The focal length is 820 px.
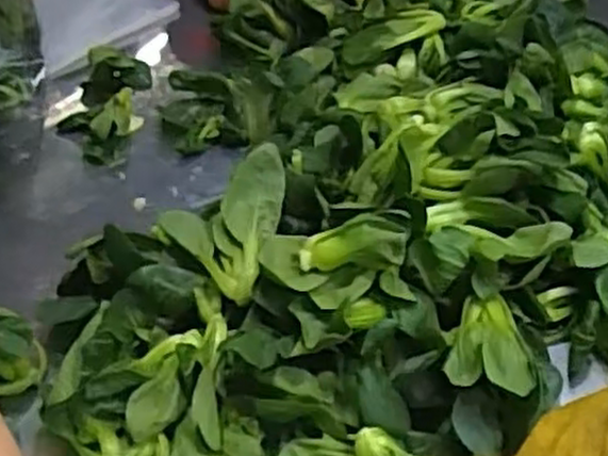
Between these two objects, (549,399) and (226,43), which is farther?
(226,43)

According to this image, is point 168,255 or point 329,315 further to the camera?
point 168,255

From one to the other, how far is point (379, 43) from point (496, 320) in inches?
12.96

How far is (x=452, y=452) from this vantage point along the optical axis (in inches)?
21.73

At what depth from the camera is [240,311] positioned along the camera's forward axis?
590 mm

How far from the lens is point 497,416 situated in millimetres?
555

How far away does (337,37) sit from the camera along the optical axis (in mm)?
848

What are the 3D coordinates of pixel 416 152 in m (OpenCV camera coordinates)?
(0.083, -0.055, 0.601)

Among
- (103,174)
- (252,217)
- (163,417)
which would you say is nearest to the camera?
(163,417)

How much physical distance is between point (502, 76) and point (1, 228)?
51.4cm

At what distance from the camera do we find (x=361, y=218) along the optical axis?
0.545m

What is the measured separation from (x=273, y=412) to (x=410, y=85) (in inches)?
14.21

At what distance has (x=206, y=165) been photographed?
2.620 ft

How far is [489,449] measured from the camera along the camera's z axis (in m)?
0.538

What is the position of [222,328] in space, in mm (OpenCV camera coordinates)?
(-57, 70, 586)

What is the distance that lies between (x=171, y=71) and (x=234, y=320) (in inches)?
14.64

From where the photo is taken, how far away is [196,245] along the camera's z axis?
1.994 ft

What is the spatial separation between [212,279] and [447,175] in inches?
7.42

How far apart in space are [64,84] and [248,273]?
1.377 ft

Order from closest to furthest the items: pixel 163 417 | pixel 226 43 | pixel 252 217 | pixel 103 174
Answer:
pixel 163 417 → pixel 252 217 → pixel 103 174 → pixel 226 43

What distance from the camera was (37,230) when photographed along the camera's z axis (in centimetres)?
81.7

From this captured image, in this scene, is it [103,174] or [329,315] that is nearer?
[329,315]

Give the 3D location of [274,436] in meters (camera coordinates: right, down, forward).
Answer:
(-0.019, 0.134, 0.543)
